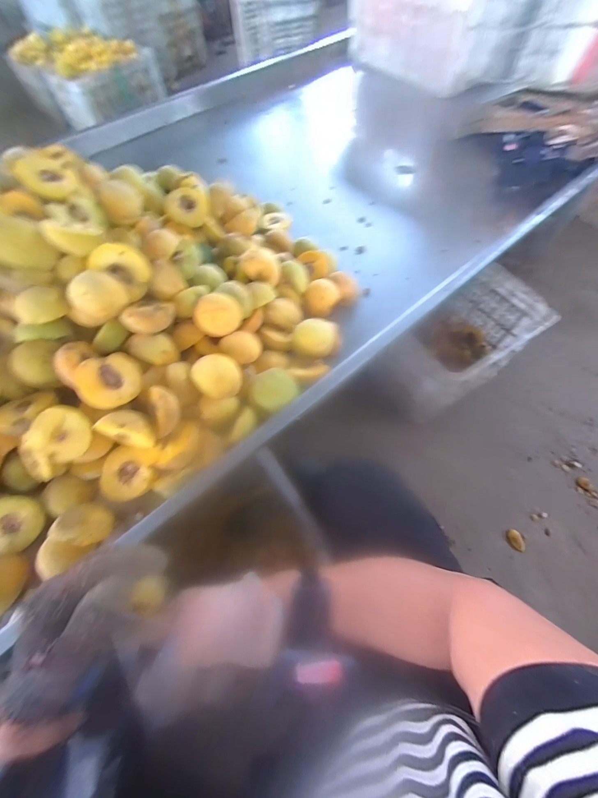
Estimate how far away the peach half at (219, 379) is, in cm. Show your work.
Endpoints: (189, 375), (243, 375)
True size ≈ 7.6 cm
Size in pixels = 243 − 189 = 54 px
Focal length ≈ 300 px
Distance from the camera = focal length × true size / size in pixels = 300 × 7.6 / 54 = 42.2 cm
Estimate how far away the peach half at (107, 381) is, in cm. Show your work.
Endpoints: (72, 381), (143, 381)
True size ≈ 9.5 cm
Size in pixels = 143 − 72 = 71 px
Distance from the camera = focal length × true size / size in pixels = 300 × 9.5 / 71 = 40.1 cm
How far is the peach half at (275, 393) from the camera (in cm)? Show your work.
Endpoints: (253, 403), (291, 375)
True size ≈ 7.1 cm
Size in pixels = √((291 − 253)² + (403 − 375)²) = 47 px
Distance from the camera = focal length × true size / size in pixels = 300 × 7.1 / 47 = 45.3 cm
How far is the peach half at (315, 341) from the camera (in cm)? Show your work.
Endpoints: (291, 338), (339, 338)
True size ≈ 8.1 cm
Size in pixels = 339 − 291 = 48 px
Distance from the camera = focal length × true size / size in pixels = 300 × 8.1 / 48 = 50.6 cm
